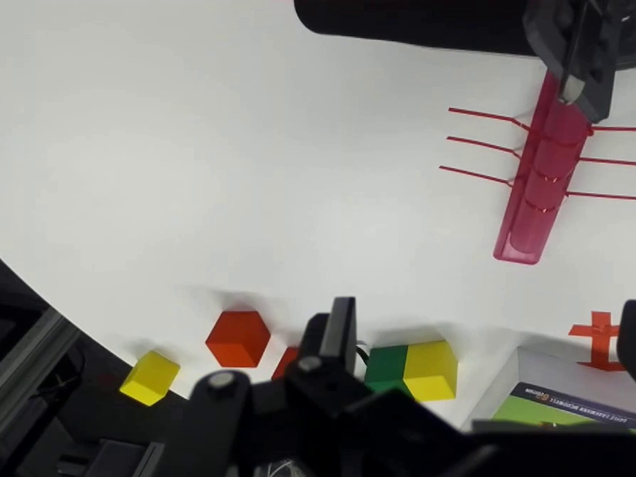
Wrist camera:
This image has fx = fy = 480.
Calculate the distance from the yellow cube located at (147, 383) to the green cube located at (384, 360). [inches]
Roughly 13.2 in.

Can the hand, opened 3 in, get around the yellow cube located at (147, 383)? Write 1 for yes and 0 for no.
1

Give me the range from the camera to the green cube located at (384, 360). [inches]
Looks like 22.9 in.

